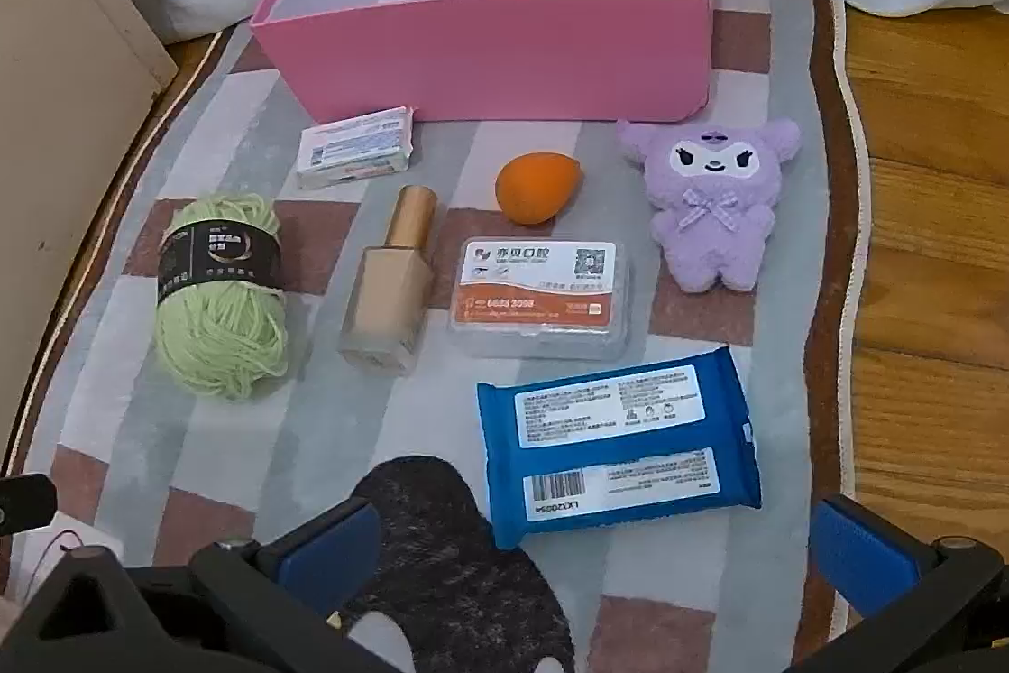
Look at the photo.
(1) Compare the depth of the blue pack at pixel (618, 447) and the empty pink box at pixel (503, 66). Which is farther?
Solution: The empty pink box
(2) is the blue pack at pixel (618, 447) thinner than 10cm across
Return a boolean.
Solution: True
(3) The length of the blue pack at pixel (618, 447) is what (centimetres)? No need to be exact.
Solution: 13cm
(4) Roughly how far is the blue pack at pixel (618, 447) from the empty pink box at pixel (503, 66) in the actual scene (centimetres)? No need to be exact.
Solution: 23cm
